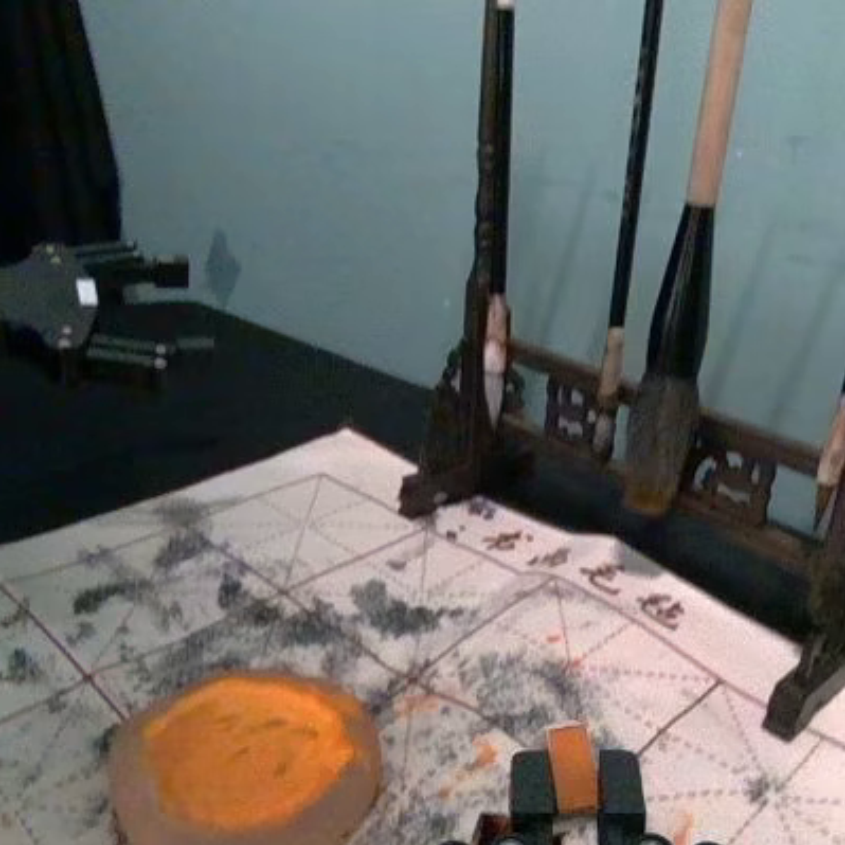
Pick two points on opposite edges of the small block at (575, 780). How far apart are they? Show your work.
Actual size ≈ 1.5 cm
Edges: (567, 727), (580, 811)
Size in pixels = √((580 − 567)² + (811 − 727)²) = 85 px
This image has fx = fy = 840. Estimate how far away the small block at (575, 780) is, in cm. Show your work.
Depth = focal length × actual size / size in pixels = 840 × 1.5 / 85 = 14.8 cm
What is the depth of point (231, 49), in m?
0.728
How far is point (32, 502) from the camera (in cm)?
48.6
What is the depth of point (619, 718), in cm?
34.8
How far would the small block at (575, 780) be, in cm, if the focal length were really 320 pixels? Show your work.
Depth = focal length × actual size / size in pixels = 320 × 1.5 / 85 = 5.6 cm
